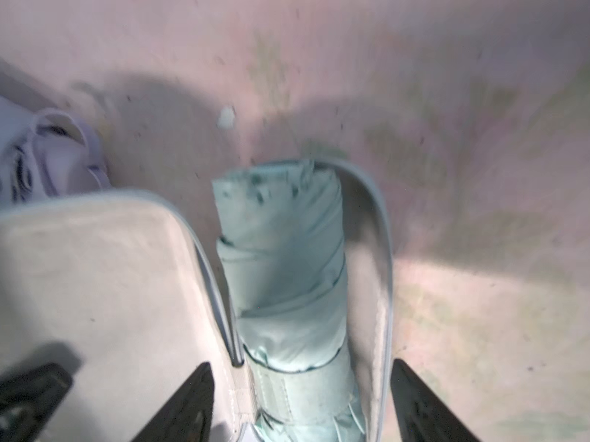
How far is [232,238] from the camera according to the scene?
0.10m

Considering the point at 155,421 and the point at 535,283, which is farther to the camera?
the point at 535,283

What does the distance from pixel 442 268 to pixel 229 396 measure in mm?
159

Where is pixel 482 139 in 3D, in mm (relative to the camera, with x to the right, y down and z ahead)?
(84, -34, 111)

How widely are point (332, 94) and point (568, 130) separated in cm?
9.9

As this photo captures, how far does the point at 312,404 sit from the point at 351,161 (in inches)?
4.31

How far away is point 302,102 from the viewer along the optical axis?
12.6 centimetres

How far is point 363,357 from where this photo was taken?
0.15 metres

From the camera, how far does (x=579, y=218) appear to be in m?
0.11

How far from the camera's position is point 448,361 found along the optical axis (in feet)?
0.45

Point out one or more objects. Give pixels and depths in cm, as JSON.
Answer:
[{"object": "mint umbrella", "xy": [283, 260], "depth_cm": 9.6}]

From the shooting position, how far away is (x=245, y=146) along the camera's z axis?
0.14 meters

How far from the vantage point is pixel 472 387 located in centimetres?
13.8

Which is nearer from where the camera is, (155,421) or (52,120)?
(155,421)

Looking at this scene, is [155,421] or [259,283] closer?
[155,421]

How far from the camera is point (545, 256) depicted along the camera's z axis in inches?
4.53

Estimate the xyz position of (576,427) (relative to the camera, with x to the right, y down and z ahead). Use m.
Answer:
(0.152, 0.104, 0.130)

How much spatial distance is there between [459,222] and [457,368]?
8.0 centimetres
